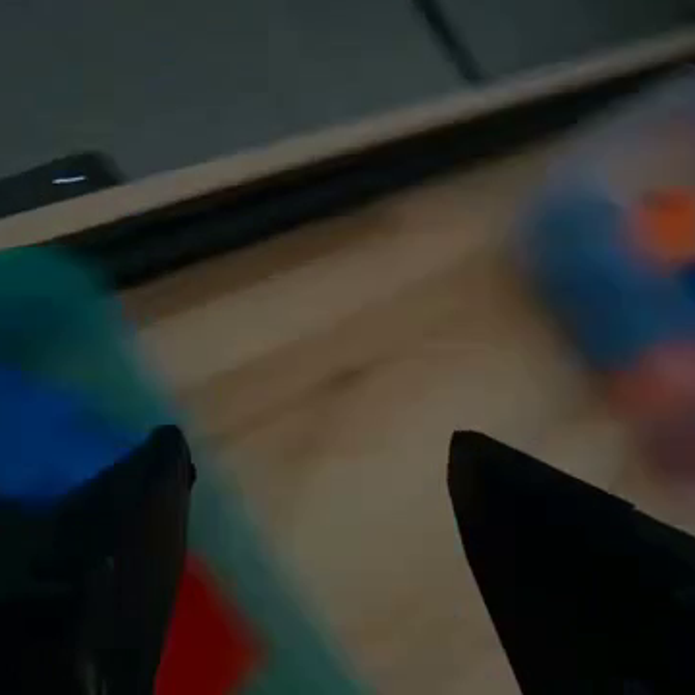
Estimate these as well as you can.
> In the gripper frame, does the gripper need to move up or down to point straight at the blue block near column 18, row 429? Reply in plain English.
In gripper coordinates, pointing straight at the blue block near column 18, row 429 requires the gripper to move down.
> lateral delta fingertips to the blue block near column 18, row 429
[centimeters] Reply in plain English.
Centering the tool tip on the blue block near column 18, row 429 calls for a sideways translation of 7.9 centimeters to the left.
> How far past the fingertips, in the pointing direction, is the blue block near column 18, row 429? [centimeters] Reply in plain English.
The forward offset of the blue block near column 18, row 429 from the gripper's fingertips along the approach axis is 5.5 centimeters.
